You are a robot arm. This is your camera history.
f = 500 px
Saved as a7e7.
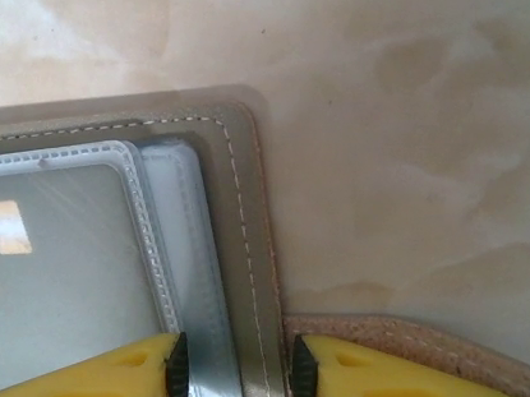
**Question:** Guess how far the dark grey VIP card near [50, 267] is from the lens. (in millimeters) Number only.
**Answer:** 98

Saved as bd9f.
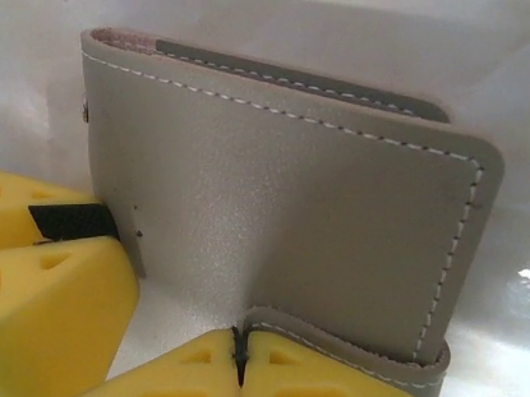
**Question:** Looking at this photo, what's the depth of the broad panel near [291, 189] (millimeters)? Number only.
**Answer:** 83

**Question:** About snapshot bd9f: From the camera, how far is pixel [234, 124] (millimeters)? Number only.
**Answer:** 83

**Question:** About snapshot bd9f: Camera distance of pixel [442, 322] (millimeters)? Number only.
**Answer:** 82

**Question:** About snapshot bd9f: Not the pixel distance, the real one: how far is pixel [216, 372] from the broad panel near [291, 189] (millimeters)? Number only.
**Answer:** 30

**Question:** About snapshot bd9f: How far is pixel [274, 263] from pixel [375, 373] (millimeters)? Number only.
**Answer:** 25

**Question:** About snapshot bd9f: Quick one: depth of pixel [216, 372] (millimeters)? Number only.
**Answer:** 75

